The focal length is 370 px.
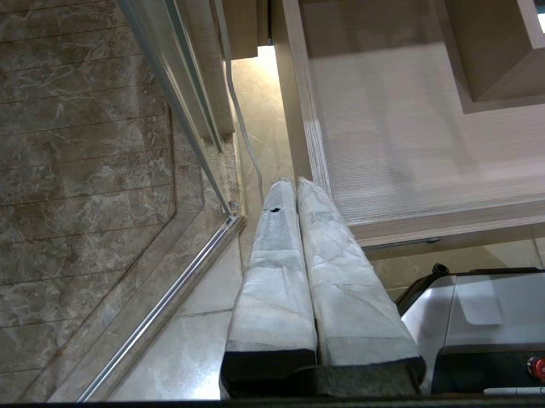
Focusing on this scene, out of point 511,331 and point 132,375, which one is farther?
point 132,375

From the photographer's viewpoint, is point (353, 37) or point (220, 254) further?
point (220, 254)

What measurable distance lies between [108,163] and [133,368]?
41.3 cm

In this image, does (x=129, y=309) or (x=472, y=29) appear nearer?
(x=472, y=29)

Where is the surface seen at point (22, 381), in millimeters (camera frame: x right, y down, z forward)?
(-450, 318, 633)

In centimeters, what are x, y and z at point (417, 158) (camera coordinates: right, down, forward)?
(19.9, -6.2, 51.9)

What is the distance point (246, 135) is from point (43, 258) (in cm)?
47.6

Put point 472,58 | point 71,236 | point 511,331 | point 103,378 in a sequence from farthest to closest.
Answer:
point 71,236
point 103,378
point 472,58
point 511,331

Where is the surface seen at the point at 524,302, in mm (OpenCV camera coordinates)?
(325, 128, 483)

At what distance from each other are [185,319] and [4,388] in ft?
1.098

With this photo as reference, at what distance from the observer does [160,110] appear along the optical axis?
80.6 cm

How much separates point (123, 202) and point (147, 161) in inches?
3.95

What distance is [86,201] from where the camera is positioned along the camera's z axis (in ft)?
2.420

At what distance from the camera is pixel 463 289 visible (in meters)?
0.486

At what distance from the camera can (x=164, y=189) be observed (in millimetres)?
757

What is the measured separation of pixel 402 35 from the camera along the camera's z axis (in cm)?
56.6

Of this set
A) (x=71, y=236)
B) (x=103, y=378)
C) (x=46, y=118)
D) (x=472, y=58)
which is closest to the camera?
(x=472, y=58)

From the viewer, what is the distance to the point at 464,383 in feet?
1.509

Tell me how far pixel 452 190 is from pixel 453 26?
0.252m

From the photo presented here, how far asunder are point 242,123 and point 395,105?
37.1 centimetres

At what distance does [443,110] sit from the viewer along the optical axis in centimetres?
53.7

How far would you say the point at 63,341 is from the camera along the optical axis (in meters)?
0.652

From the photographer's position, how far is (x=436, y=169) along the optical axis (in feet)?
1.690
